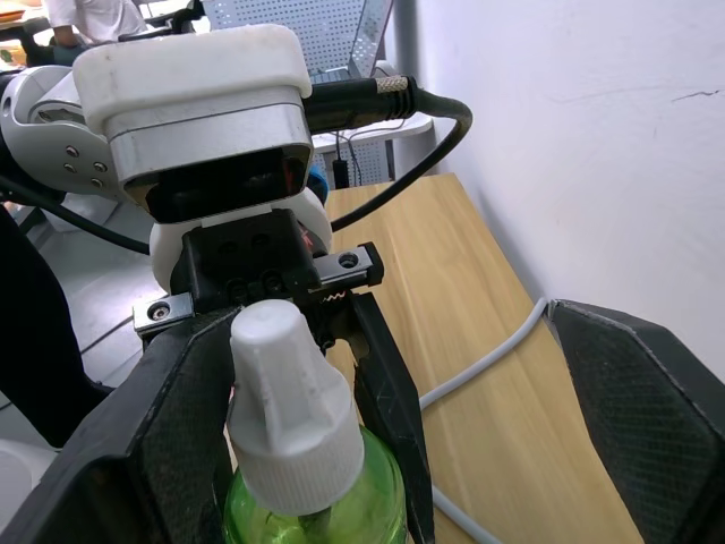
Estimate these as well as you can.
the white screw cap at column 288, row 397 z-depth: 0.080 metres.
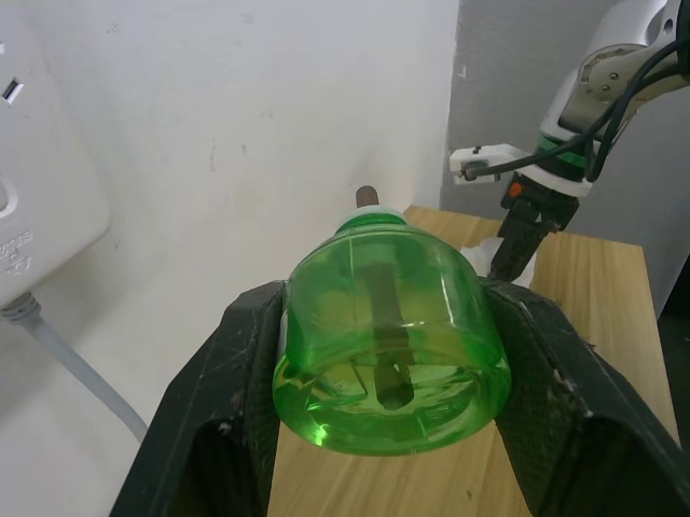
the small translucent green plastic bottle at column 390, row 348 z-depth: 0.067 metres.
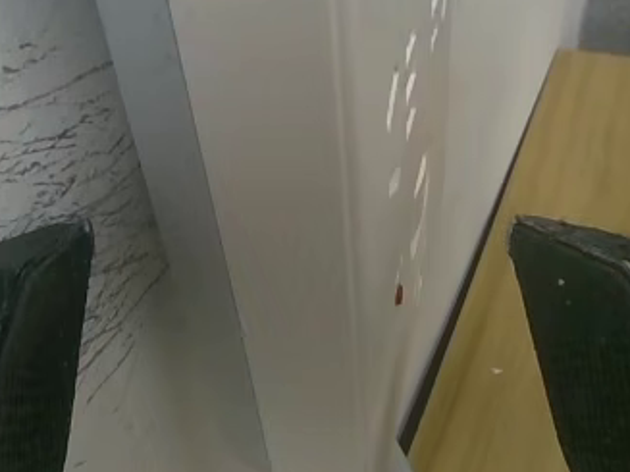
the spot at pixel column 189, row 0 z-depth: 0.079 metres.
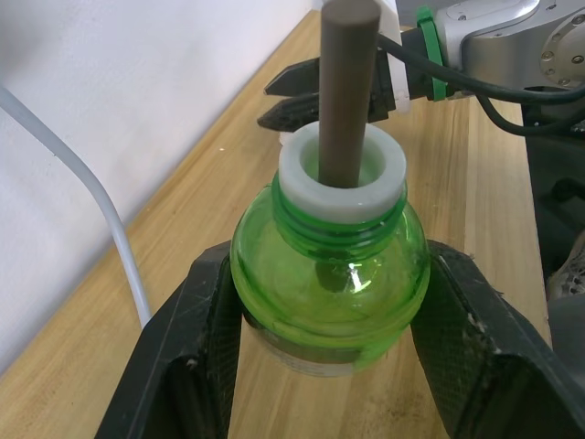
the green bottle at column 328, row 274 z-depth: 0.066 metres.
